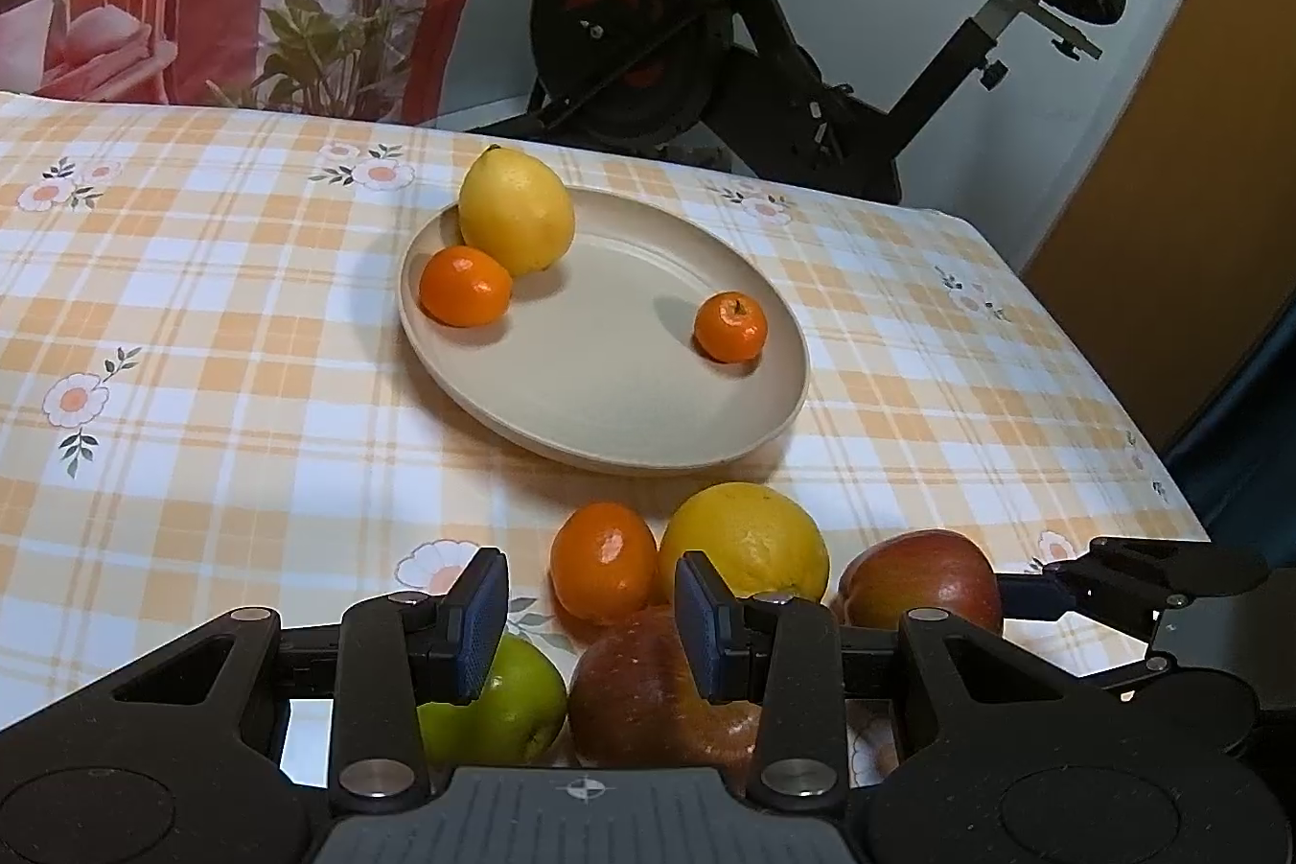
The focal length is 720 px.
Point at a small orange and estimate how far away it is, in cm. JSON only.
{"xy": [466, 291], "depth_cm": 30.3}
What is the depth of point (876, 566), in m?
0.227
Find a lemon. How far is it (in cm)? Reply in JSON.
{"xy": [514, 204], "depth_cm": 32.1}
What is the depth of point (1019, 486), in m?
0.349
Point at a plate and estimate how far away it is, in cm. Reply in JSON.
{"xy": [593, 373], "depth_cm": 32.2}
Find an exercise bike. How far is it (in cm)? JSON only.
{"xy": [636, 5], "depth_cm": 122.2}
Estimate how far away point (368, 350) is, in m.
0.302
